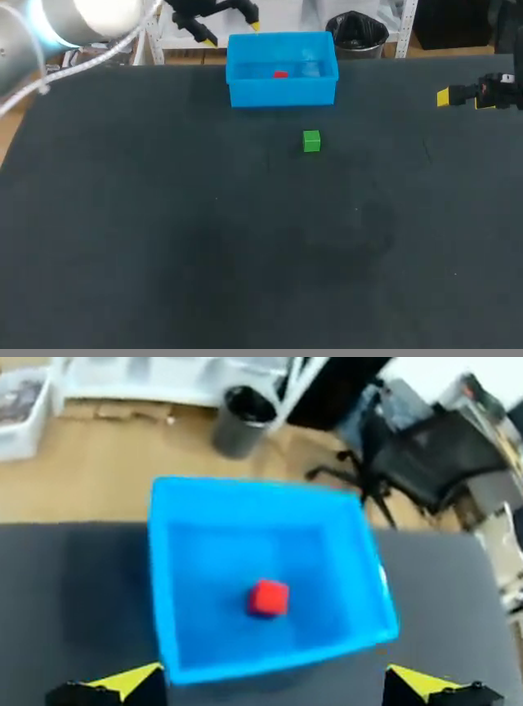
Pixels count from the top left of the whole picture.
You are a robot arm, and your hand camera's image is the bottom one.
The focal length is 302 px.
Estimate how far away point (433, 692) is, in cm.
7.8
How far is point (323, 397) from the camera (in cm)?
146.3
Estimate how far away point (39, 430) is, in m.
0.90
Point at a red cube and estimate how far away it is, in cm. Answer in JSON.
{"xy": [265, 596], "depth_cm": 28.2}
